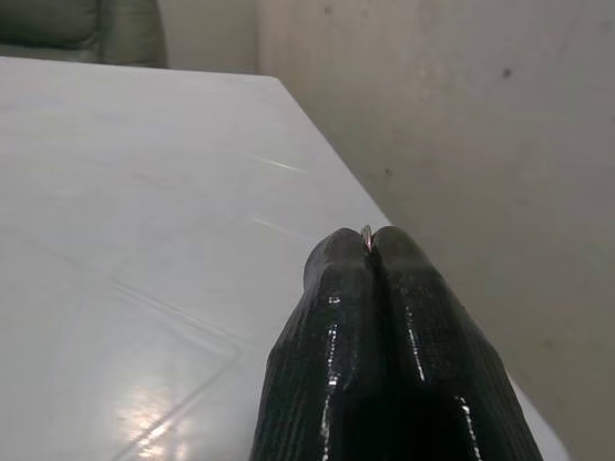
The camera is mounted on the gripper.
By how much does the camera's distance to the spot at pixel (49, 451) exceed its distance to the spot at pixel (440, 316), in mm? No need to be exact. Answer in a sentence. The front-to-back separation from the spot at pixel (440, 316) back to the spot at pixel (49, 451) is 127 millimetres.
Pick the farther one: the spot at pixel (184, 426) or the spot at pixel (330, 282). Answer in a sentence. Looking at the spot at pixel (184, 426) and the spot at pixel (330, 282), the one further back is the spot at pixel (184, 426).
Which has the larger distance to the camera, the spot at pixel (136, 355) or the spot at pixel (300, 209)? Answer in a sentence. From the camera's viewpoint, the farther of the spot at pixel (136, 355) and the spot at pixel (300, 209) is the spot at pixel (300, 209).
